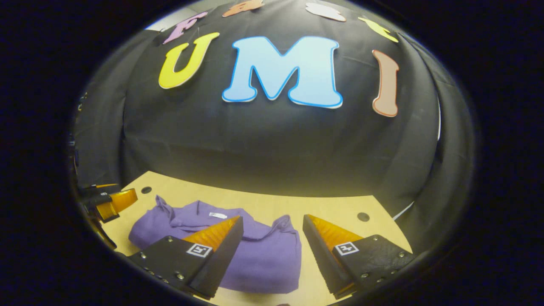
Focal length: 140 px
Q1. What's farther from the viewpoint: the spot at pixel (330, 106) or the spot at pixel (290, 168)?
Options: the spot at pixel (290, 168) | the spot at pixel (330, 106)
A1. the spot at pixel (290, 168)

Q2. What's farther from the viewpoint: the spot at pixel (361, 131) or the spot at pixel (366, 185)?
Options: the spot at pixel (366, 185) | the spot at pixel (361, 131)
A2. the spot at pixel (366, 185)

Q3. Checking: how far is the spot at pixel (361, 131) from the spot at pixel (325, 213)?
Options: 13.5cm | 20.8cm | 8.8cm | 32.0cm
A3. 32.0cm

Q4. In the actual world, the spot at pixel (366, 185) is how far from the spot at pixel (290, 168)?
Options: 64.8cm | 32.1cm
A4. 32.1cm

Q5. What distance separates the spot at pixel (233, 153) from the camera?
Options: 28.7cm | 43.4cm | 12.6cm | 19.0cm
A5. 43.4cm

